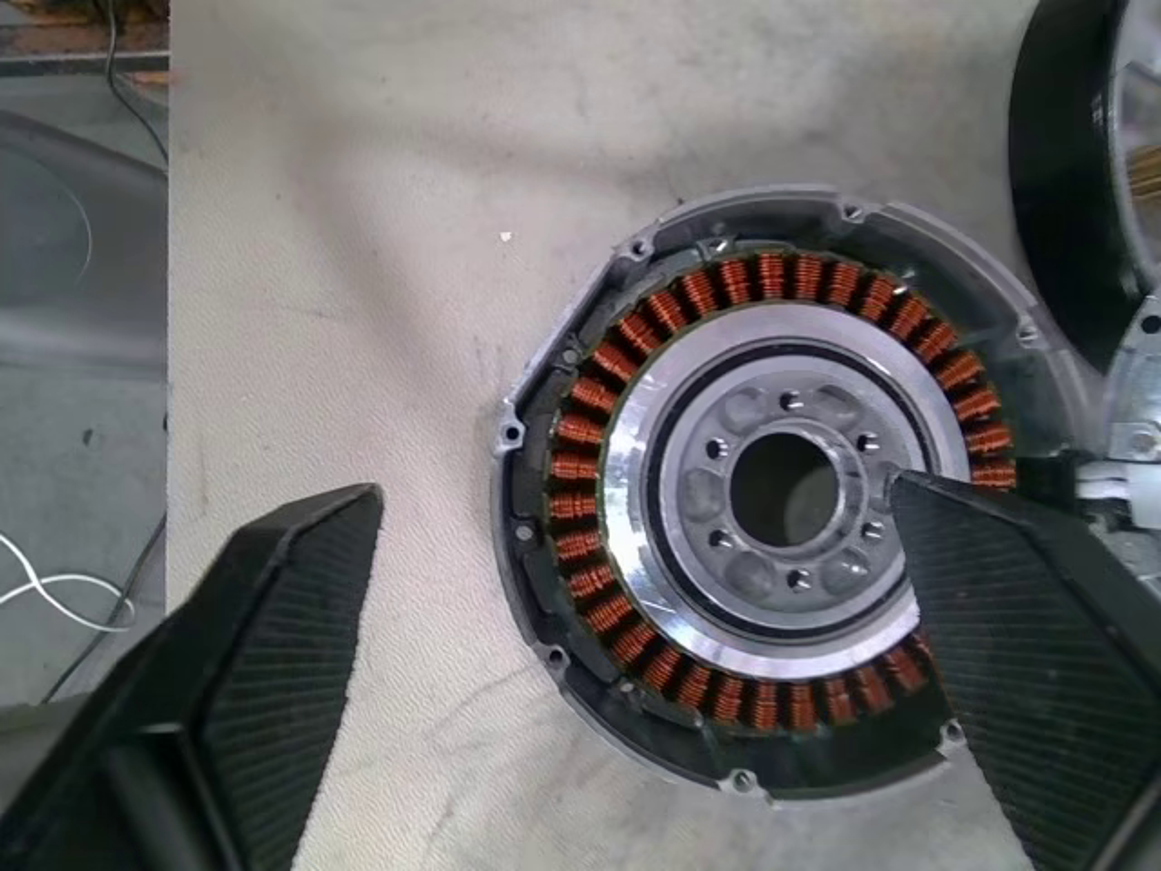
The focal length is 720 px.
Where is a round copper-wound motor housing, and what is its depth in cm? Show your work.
Pixel: (773, 498)
Endpoints: (657, 764), (876, 207)
Apparent size = √((876 − 657)² + (764 − 207)²) = 599 px
Actual size ≈ 9.5 cm
Distance from the camera = focal length × actual size / apparent size = 720 × 9.5 / 599 = 11.4 cm
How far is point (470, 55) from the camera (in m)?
0.14
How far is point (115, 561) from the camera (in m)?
0.78
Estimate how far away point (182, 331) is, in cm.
13.1
